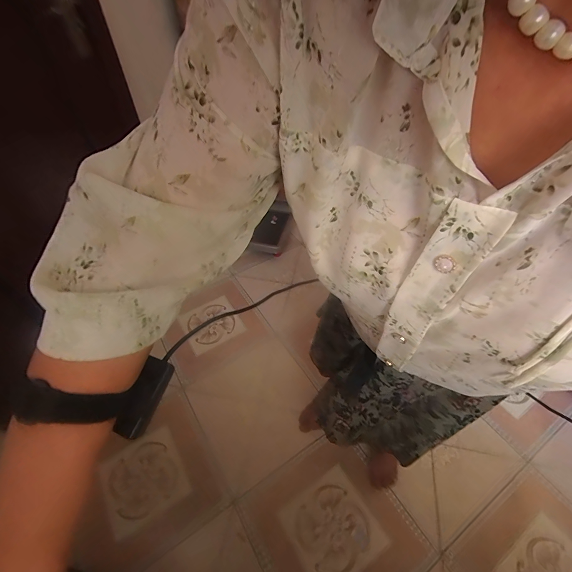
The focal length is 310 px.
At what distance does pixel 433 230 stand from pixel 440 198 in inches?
0.89

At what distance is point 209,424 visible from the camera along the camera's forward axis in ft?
3.76

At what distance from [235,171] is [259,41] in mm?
73

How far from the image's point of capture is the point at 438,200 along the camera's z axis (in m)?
0.18

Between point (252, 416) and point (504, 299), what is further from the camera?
point (252, 416)

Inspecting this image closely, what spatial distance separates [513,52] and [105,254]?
25.7 centimetres

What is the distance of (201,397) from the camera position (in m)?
1.19

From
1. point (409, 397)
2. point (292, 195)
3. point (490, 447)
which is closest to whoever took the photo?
point (292, 195)

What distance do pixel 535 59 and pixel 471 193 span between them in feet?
0.20

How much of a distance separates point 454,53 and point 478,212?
81mm

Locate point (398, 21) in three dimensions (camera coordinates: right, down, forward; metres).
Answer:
(0.051, -0.121, 0.141)

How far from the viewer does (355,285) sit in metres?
0.27

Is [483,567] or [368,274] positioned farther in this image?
[483,567]

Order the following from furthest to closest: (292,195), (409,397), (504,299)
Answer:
(409,397), (292,195), (504,299)

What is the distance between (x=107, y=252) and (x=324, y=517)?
103.9 centimetres

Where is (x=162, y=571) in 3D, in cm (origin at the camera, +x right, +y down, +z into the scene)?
(-33.8, 78.1, 84.5)

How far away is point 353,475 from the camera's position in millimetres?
996

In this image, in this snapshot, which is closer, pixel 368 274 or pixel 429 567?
pixel 368 274

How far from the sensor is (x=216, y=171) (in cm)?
20.7

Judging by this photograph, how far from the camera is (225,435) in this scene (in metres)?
1.12

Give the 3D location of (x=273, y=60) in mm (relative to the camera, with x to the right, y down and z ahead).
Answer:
(-7, -129, 177)

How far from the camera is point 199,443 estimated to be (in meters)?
1.10

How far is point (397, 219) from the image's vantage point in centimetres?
21.5
